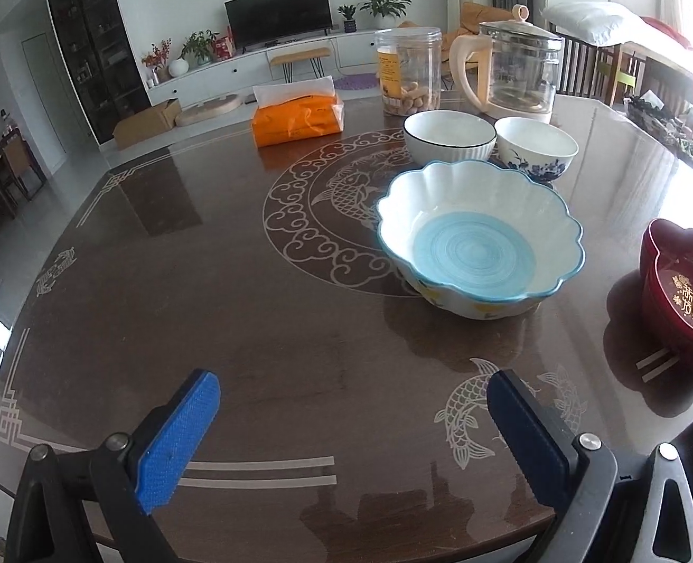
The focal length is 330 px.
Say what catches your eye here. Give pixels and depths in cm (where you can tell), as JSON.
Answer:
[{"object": "brown patterned table", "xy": [242, 317], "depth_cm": 27.4}, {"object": "orange tissue pack", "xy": [298, 116], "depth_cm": 46.4}, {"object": "glass kettle", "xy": [516, 69]}, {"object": "blue-flowered white bowl", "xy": [536, 147]}, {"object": "white ribbed bowl", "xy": [449, 135], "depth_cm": 37.4}]

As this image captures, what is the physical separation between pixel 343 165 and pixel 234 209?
154mm

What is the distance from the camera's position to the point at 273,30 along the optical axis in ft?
6.97

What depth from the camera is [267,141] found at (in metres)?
0.48

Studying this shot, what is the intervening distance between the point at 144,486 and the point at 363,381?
0.589 ft

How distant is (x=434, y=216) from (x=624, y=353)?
22.4cm

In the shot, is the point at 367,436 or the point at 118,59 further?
the point at 118,59

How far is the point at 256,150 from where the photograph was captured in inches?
19.37

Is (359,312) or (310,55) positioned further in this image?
(310,55)

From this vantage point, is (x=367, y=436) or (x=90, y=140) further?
(x=90, y=140)

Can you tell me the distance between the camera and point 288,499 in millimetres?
173

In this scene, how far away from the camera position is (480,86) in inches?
18.18

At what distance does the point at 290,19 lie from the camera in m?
2.07

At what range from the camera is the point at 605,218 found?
0.30 metres

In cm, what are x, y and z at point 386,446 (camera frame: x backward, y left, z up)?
(-19.1, -2.6, -10.7)

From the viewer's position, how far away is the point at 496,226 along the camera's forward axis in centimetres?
29.1

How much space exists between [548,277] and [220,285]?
297 mm

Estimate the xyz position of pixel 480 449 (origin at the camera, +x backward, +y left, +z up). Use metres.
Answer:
(-0.179, -0.087, -0.109)
